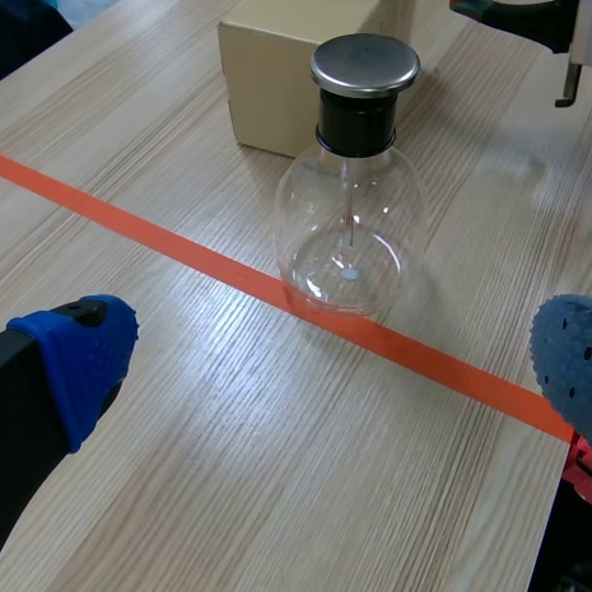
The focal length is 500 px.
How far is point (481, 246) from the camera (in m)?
0.352
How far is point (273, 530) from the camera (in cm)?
25.8
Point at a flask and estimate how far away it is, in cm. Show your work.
Pixel: (349, 203)
Edges: (350, 35), (350, 312)
Span in the image = 312 - 35 = 277 px
True span ~ 16.3 cm
Depth = focal length * true span / span in the image = 500 * 16.3 / 277 = 29.4 cm
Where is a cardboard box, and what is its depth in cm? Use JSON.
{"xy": [270, 35], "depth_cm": 33.9}
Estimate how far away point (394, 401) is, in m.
0.292
